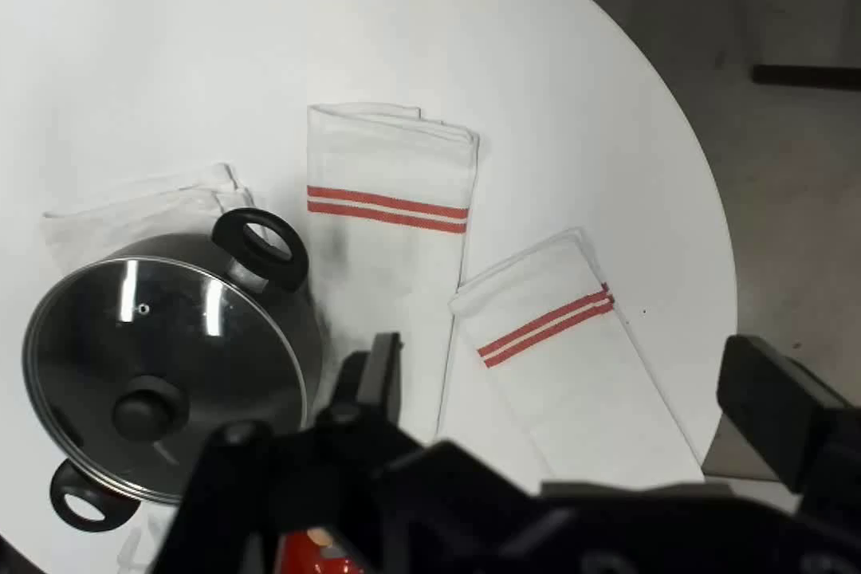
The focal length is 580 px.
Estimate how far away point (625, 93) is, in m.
0.51
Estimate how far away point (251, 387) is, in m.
0.49
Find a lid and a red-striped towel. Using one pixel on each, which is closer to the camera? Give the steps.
Lid: pixel (158, 355), depth ≈ 47.7 cm
Red-striped towel: pixel (537, 317), depth ≈ 58.7 cm
Compare the depths: 47.7 < 58.7
Closer to the camera: lid
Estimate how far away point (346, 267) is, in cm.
57.3
